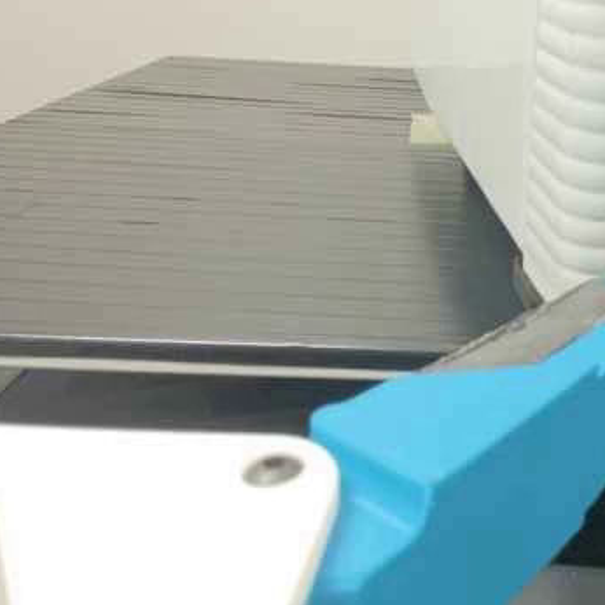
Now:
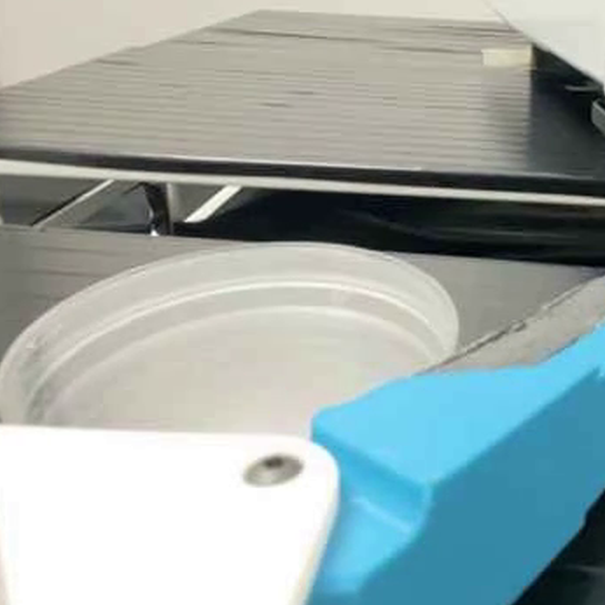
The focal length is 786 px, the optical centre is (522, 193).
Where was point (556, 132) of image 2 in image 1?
[480, 259]
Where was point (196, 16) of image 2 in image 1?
[95, 62]
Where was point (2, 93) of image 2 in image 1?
out of view
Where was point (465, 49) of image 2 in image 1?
[390, 115]
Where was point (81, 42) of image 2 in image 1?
out of view
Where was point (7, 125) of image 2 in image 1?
out of view
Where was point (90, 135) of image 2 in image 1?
out of view
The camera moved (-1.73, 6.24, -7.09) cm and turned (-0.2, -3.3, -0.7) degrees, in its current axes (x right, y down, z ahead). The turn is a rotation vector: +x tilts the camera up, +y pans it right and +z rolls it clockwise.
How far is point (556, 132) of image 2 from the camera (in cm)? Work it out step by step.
Match in image 1: (480, 259)
Lens distortion: small
Corrected for the turn = (480, 259) rotated by (0.2, 3.3, 0.7) degrees = (525, 256)
Disparity in y = 256 - 132 = 124 px
Pixels from centre = 256 - 193 = 63 px
Depth = (focal length * move down - pixels from centre * move ahead) / disparity = (786 * 6.24 - 63 * (-7.09)) / 124 = (4904.64 - (-446.67)) / 124 = 5351.31 / 124 = 43.2 cm
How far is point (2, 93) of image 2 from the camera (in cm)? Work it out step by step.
Match in image 1: out of view, so can't triangulate
Depth: about 45.0 cm
